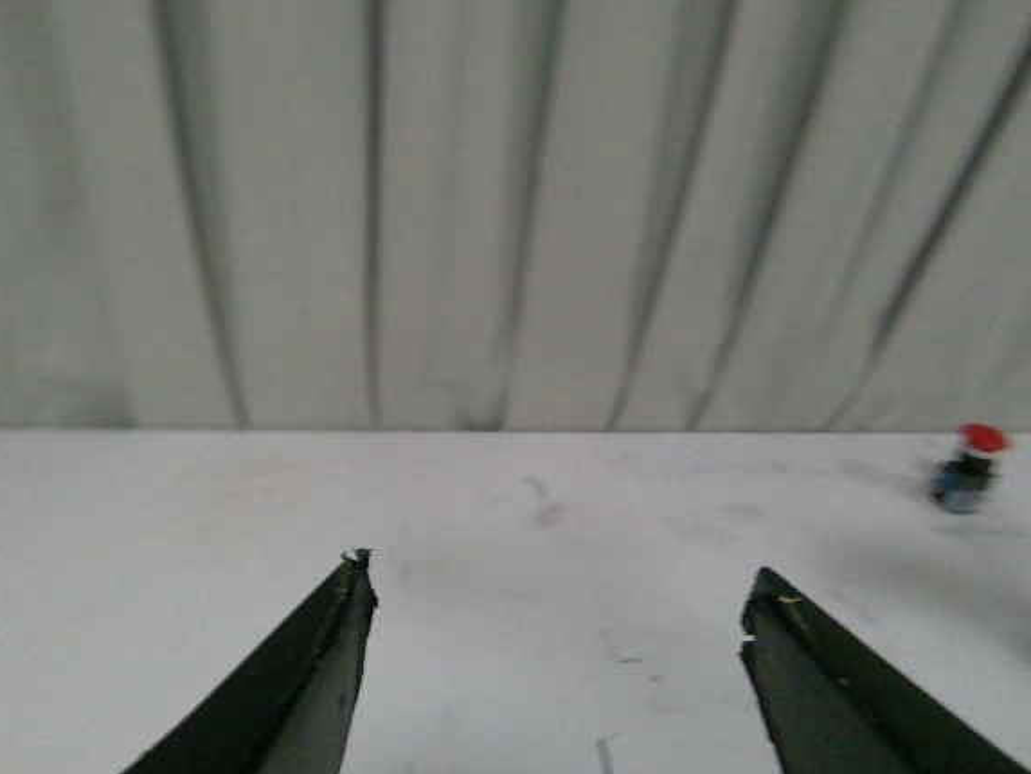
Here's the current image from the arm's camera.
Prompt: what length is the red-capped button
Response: 80 mm

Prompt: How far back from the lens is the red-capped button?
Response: 618 mm

